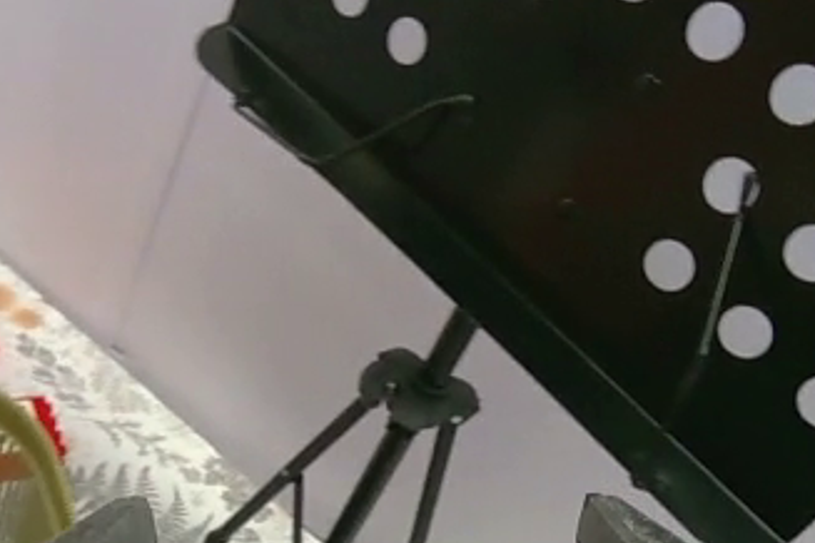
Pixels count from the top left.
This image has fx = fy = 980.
Robot self-check: advance 20 centimeters in gripper direction; still short of the black perforated music stand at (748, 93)?
A. Yes B. No
A. Yes
Need the left-right offset of the black perforated music stand wrt the fingertips.
A. left: 14.7 centimeters B. right: 14.7 centimeters
B. right: 14.7 centimeters
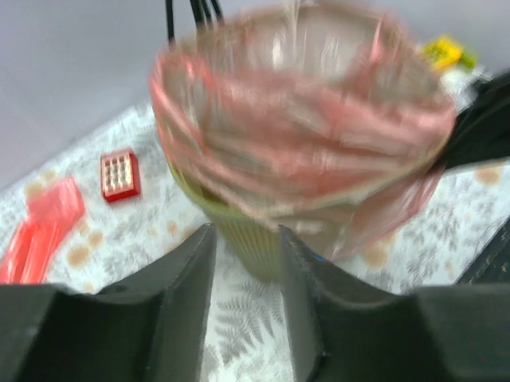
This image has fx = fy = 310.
Robot self-check: advance 10 centimeters in gripper direction; still short of the olive-green trash bin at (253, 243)?
A. Yes B. No
B. No
Need the left-right offset of the olive-green trash bin wrt the fingertips.
right: 0.6 centimeters
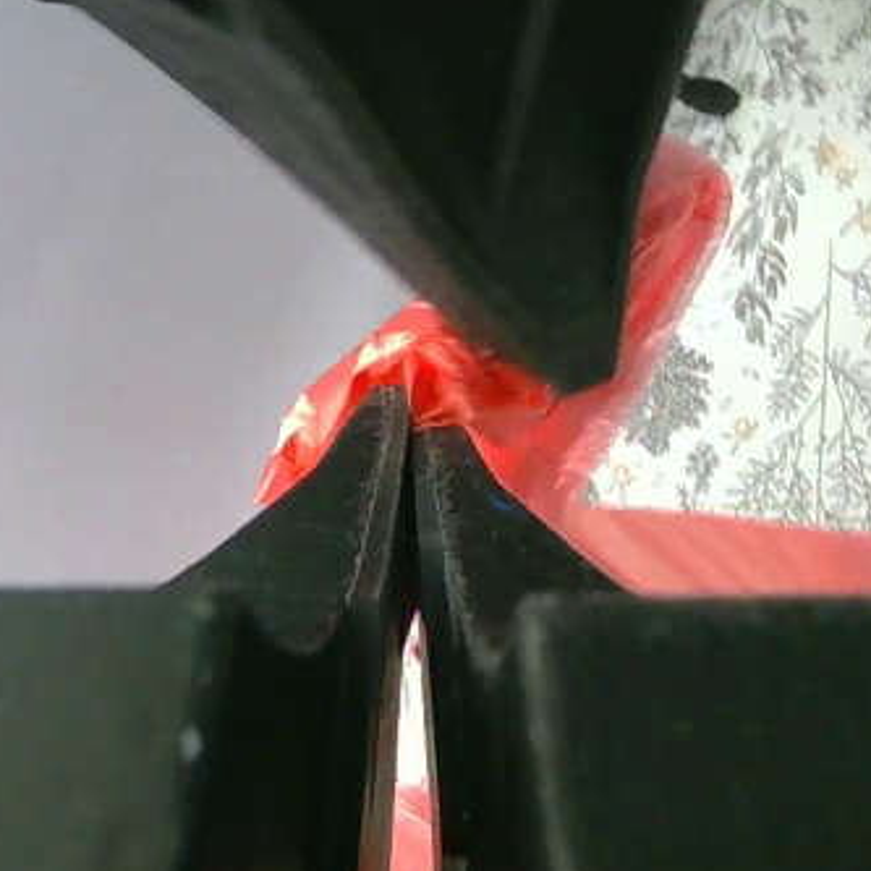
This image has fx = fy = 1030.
Need the left-right offset of the red trash bag at (537, 438) wrt the fingertips.
right: 1.8 centimeters
